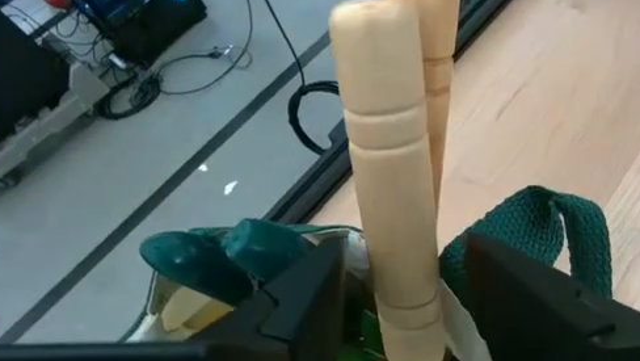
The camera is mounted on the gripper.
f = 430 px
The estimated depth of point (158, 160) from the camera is 176.6 cm.
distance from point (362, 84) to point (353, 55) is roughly 0.6 cm
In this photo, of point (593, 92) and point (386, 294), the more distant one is point (593, 92).
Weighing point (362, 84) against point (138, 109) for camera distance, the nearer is point (362, 84).
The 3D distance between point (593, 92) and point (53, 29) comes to 249.0 cm.
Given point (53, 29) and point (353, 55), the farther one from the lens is point (53, 29).
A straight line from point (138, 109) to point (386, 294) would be 210.1 cm long.
